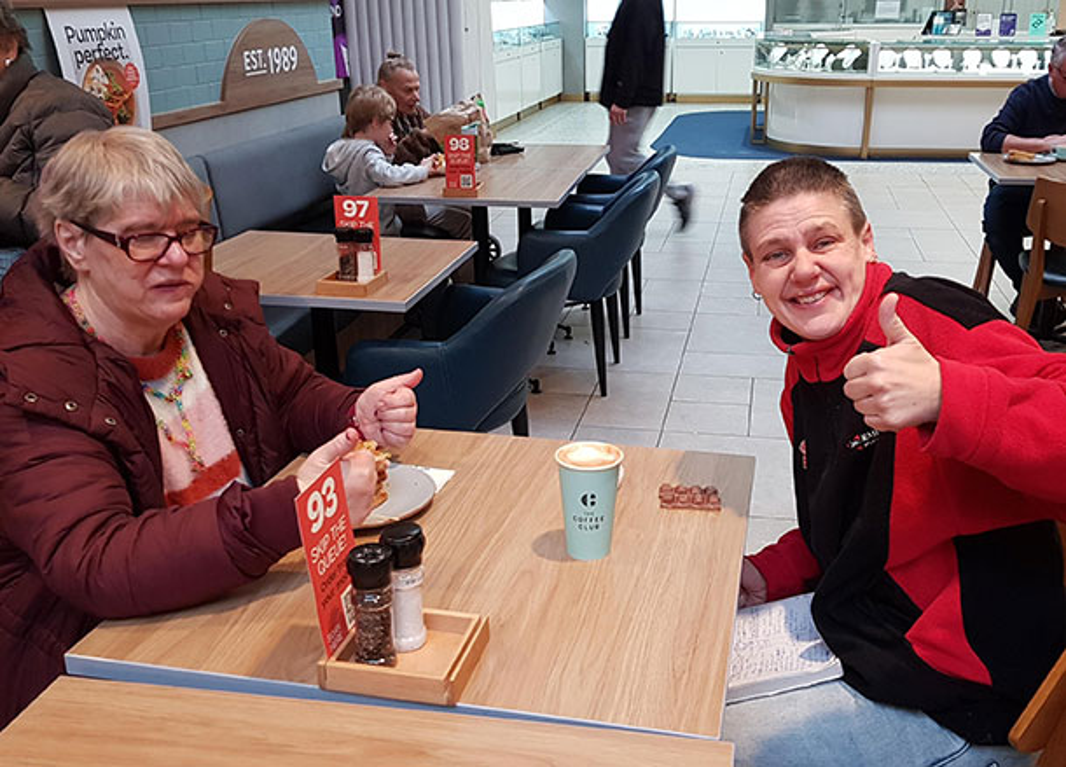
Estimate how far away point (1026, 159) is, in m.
4.777
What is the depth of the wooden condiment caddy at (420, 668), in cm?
121.3
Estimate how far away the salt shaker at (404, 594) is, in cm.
123.6
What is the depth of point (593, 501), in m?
1.468
